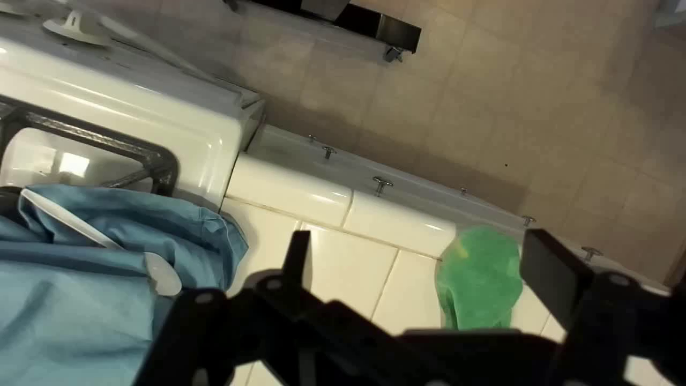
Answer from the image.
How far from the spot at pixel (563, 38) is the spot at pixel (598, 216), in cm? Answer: 71.5 cm.
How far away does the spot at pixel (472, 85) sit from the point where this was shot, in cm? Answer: 136.2 cm.
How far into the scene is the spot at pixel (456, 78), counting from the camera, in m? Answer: 1.346 m.
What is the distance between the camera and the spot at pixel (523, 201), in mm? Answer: 1509 mm.
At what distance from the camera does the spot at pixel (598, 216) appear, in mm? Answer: 1585 mm.
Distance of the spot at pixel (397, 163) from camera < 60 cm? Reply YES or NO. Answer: NO.
